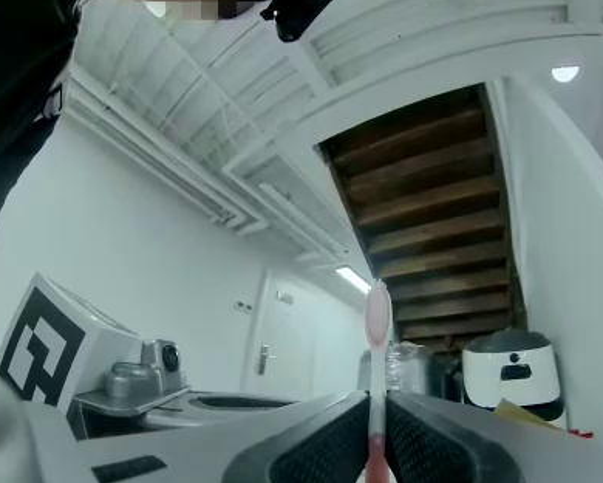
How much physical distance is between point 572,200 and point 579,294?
42.5 centimetres

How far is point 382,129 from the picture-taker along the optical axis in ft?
5.355

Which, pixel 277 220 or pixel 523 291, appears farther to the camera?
pixel 277 220

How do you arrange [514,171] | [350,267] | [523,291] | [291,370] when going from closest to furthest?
[514,171] → [523,291] → [291,370] → [350,267]

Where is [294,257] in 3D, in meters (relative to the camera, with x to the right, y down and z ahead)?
(-0.096, 0.212, 3.179)

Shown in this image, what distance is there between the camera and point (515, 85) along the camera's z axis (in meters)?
0.858

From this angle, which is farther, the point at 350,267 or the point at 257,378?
the point at 350,267

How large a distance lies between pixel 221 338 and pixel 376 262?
5.403 feet

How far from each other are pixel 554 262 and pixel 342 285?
3.278 metres

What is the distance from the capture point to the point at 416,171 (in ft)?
5.021

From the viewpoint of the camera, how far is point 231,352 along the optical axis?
2.228 metres

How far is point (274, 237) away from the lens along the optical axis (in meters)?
3.086

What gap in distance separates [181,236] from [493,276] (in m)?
2.805

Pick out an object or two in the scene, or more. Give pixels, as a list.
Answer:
- toothbrush (378,345)

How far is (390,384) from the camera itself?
1.156 m

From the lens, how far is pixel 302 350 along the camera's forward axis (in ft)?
9.474

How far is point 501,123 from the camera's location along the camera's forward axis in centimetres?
120.9

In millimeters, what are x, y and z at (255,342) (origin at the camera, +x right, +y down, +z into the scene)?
(-528, 1060, 2451)
